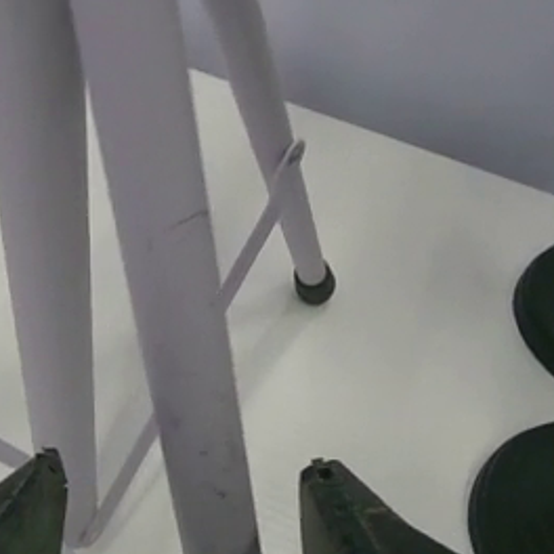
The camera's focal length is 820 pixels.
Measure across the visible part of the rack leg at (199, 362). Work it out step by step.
Actual size ≈ 1.3 cm
Edge pixels: (146, 373), (231, 357)
Size in the image = √((231 − 146)² + (373 − 357)²) = 86 px
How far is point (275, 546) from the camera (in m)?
0.33
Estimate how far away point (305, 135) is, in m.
0.49
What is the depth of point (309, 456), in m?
0.35
